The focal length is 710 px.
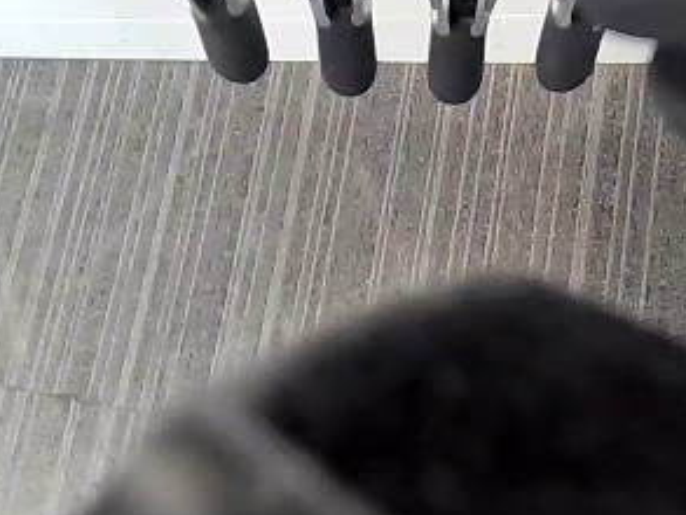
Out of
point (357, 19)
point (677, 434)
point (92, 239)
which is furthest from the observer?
point (92, 239)

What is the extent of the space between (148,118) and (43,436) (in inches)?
14.21

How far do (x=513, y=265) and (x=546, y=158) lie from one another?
109 millimetres

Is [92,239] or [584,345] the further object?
[92,239]

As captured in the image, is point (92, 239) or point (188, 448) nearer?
point (188, 448)

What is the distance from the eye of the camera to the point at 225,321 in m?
0.777

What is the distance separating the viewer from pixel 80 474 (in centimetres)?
81.6

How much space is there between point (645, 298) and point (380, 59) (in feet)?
1.205

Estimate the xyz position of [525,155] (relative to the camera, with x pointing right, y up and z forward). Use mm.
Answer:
(178, 98, 667)

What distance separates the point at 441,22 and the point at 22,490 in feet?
2.684

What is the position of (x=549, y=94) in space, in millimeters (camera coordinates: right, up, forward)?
(204, 160, 669)

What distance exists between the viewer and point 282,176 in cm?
77.8

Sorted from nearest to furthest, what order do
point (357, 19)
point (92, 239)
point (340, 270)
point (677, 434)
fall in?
point (677, 434)
point (357, 19)
point (340, 270)
point (92, 239)

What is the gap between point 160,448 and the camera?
0.323 ft

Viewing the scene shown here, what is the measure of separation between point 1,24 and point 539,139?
2.075 ft

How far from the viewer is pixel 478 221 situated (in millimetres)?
676

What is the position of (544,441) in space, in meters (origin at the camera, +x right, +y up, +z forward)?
(0.023, -0.021, 0.082)

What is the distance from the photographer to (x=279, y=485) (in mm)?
88

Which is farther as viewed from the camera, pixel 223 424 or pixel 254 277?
pixel 254 277

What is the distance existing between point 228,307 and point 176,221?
121 millimetres

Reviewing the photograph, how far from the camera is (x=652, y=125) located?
622 mm

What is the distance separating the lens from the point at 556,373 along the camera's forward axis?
0.086m

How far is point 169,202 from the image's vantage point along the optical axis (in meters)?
0.830
